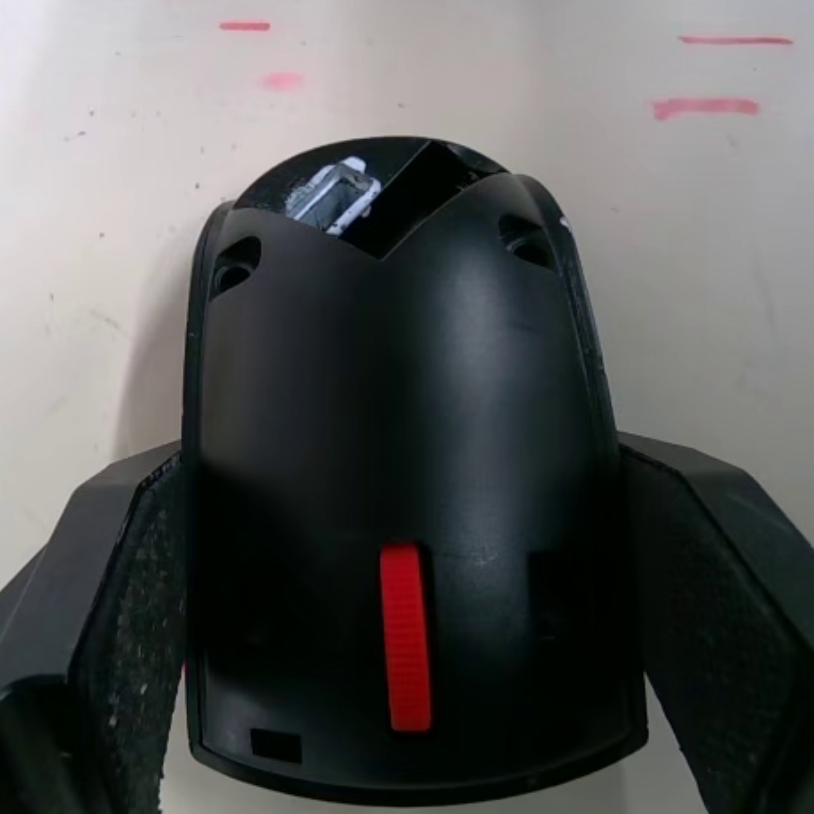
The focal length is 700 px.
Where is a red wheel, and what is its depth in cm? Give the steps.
Location: (409, 635)
Edge pixels: (400, 543), (411, 731)
Apparent size = √((411 − 400)² + (731 − 543)²) = 188 px
Physical size ≈ 1.9 cm
Distance from the camera = focal length × physical size ÷ apparent size = 700 × 1.9 ÷ 188 = 7.1 cm
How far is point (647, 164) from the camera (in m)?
0.132
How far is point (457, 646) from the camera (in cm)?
7.7
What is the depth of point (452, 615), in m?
0.078
